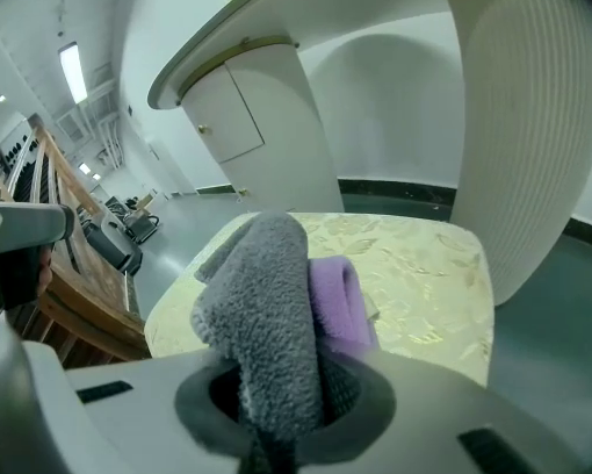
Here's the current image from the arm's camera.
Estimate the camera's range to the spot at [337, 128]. The depth is 75.8 cm.
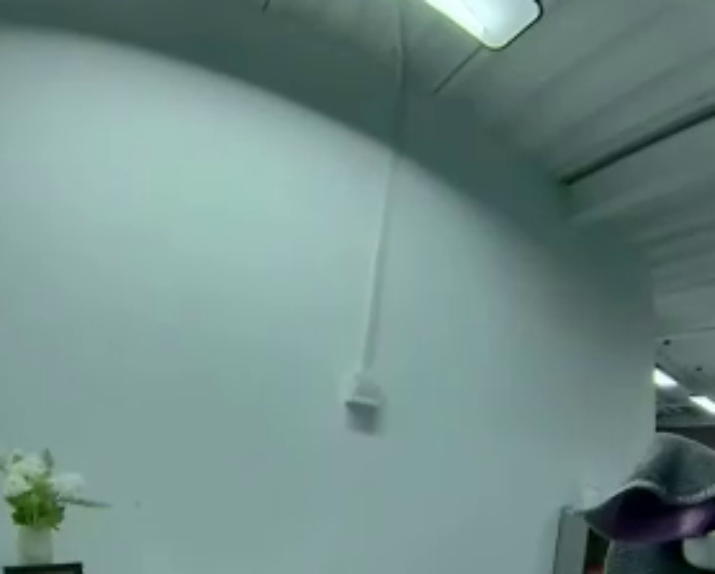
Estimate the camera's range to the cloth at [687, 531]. The depth is 14.9 cm.
